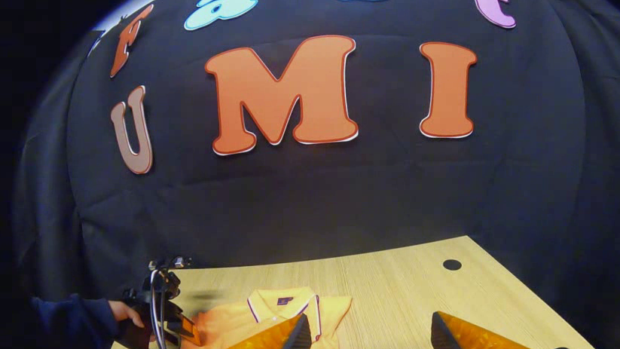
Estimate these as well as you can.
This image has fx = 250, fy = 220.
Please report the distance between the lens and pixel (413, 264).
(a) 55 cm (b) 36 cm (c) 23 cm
a
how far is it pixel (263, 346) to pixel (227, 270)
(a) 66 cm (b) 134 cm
a
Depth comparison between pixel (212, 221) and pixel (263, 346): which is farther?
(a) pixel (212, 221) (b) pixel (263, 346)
a
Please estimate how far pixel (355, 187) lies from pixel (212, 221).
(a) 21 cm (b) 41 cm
b
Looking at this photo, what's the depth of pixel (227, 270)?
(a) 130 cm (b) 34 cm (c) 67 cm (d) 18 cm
c
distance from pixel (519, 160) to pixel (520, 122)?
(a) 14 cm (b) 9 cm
a
